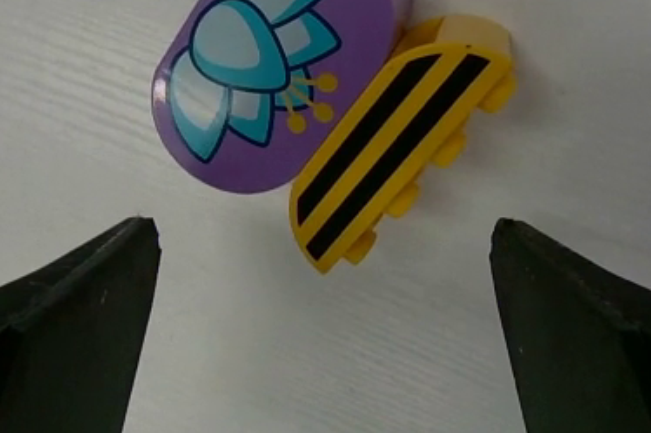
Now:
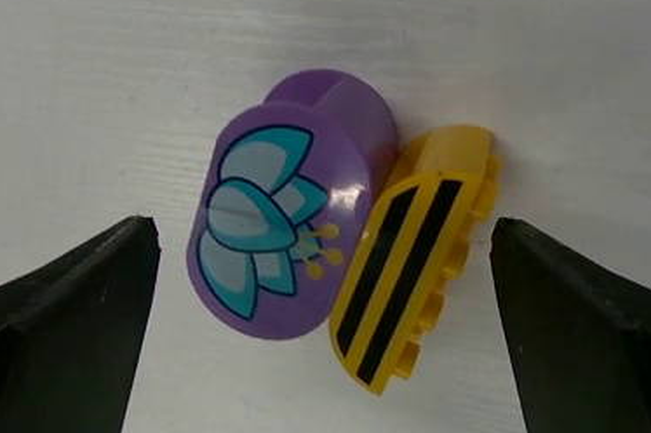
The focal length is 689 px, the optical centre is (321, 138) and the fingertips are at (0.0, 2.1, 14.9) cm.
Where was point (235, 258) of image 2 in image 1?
[211, 89]
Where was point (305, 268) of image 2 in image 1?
[286, 118]
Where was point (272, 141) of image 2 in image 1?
out of view
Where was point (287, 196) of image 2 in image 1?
[291, 33]
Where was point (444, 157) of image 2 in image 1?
[468, 36]
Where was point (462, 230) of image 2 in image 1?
[463, 123]
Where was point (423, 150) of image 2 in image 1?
[441, 29]
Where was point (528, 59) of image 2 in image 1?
out of view
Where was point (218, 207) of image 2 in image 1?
[208, 28]
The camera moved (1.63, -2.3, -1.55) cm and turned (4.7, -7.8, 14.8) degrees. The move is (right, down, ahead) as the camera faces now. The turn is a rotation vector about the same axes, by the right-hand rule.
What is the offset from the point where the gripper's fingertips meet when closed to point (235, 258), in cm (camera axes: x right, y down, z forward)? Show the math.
In image 1: (211, 89)
Lens distortion: small
With the camera's turn undone = (211, 89) rotated by (-4.7, 7.8, -14.8) degrees = (303, 163)
Shift in y = 163 − 258 = -95 px
Pixels from centre = 163 − 138 = 25 px
Depth = (focal length × move down − pixels from centre × move ahead) / shift = (689 × (-2.3) − 25 × (-1.55)) / (-95) = (-1584.7 − (-38.75)) / (-95) = -1545.95 / (-95) = 16.3 cm
Right of the camera = (x − centre x) × depth / focal length = (235 − 321) × 16.3 / 689 = -2.0 cm
Down from the camera = (y − centre y) × depth / focal length = (258 − 138) × 16.3 / 689 = 2.8 cm
From the fingertips = (right, down, depth) − fingertips = (-2.0, 2.8, 16.3) − (0.0, 2.1, 14.9) = (-2.0, 0.7, 1.4) cm
Would closing now pinch that exact spot? maybe
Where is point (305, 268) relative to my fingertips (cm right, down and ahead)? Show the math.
In image 1: (286, 118)
Lens distortion: small
With the camera's turn undone = (286, 118) rotated by (-4.7, 7.8, -14.8) degrees = (382, 172)
Shift in y = 172 − 268 = -96 px
Pixels from centre = 172 − 138 = 34 px
Depth = (focal length × move down − pixels from centre × move ahead) / shift = (689 × (-2.3) − 34 × (-1.55)) / (-96) = (-1584.7 − (-52.7)) / (-96) = -1532 / (-96) = 16.0 cm
Right of the camera = (x − centre x) × depth / focal length = (305 − 321) × 16.0 / 689 = -0.4 cm
Down from the camera = (y − centre y) × depth / focal length = (268 − 138) × 16.0 / 689 = 3.0 cm
From the fingertips = (right, down, depth) − fingertips = (-0.4, 3.0, 16.0) − (0.0, 2.1, 14.9) = (-0.4, 0.9, 1.1) cm
Would closing now pinch that exact spot? maybe
